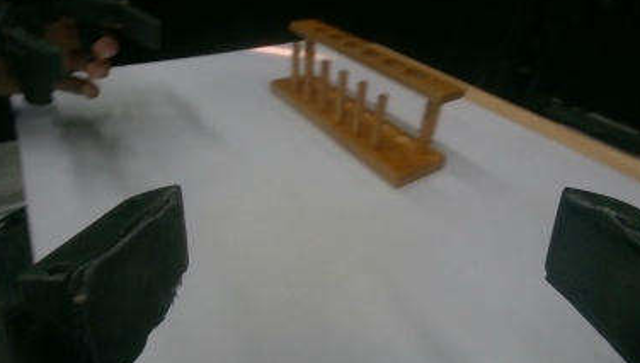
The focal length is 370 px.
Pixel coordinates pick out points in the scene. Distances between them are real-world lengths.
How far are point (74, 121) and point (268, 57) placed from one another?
0.977ft

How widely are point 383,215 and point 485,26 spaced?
4.744 feet

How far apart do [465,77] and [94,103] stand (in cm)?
150.4

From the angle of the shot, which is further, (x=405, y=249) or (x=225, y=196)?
(x=225, y=196)

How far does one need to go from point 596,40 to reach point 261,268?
2.149m

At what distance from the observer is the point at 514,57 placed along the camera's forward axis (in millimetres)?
1508

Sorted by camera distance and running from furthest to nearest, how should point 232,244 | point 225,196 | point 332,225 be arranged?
point 225,196 → point 332,225 → point 232,244

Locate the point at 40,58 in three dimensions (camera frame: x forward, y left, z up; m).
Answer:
(0.242, 0.182, 0.080)

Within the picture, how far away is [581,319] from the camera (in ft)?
0.779

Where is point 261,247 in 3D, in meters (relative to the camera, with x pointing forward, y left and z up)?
(0.272, 0.043, -0.049)

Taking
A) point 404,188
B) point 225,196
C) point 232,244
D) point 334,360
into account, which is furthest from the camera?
point 404,188

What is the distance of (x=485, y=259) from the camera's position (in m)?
0.275

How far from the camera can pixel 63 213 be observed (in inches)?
11.39

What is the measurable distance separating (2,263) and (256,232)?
0.214 m

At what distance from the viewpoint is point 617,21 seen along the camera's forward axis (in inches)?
64.98

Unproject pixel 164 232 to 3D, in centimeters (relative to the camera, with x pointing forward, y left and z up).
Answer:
(7.6, 3.2, -1.0)

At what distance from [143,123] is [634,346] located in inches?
16.97

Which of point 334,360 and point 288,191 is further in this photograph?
point 288,191

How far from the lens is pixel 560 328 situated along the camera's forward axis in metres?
0.231

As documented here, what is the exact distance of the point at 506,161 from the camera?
387mm

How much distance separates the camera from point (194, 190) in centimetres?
32.1

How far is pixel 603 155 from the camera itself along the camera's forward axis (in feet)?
1.465

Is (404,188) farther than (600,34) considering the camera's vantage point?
No
